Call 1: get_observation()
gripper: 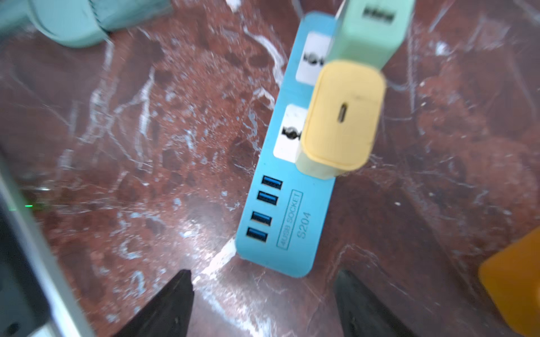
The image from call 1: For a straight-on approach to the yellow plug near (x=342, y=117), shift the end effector one inch to the right and three inches up.
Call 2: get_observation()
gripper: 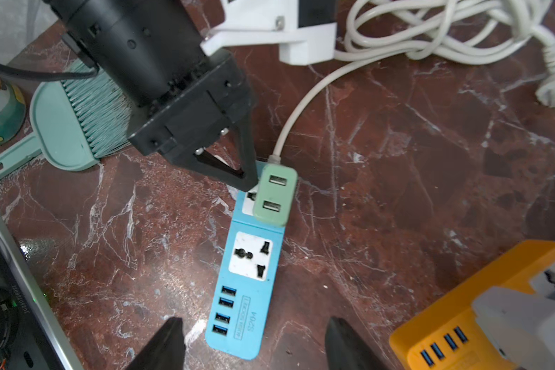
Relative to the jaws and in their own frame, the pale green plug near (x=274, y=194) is zero inches to the right, zero inches up and three inches forward.
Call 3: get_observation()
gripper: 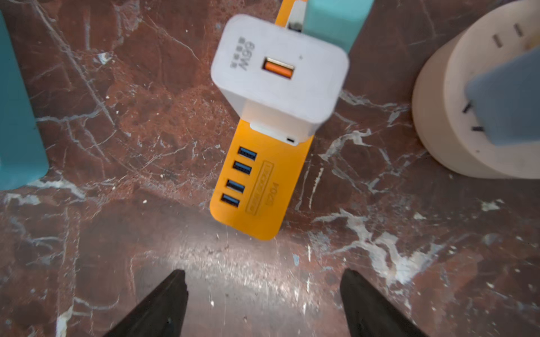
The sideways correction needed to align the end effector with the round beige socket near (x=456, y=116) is five inches to the right.
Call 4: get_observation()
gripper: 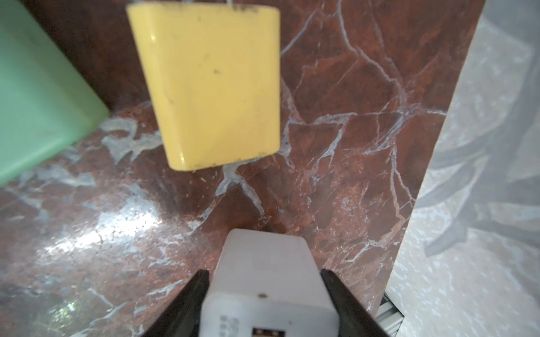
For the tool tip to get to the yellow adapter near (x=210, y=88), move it one inch to the left, three inches up and zero inches back.
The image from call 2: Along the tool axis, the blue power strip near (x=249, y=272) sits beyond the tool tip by four inches.
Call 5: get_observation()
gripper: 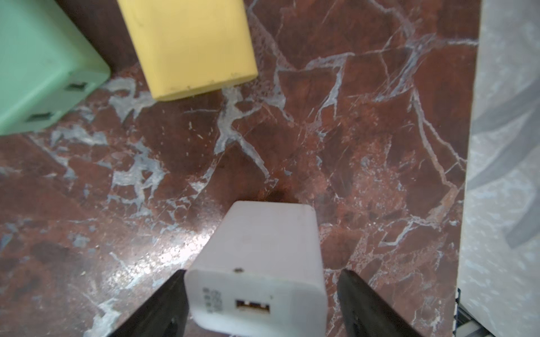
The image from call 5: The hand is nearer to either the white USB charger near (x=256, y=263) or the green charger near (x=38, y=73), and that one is the white USB charger.
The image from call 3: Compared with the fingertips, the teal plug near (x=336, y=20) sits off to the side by one inch to the right.
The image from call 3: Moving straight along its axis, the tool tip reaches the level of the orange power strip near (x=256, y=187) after two inches.
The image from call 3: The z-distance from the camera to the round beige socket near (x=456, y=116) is five inches.
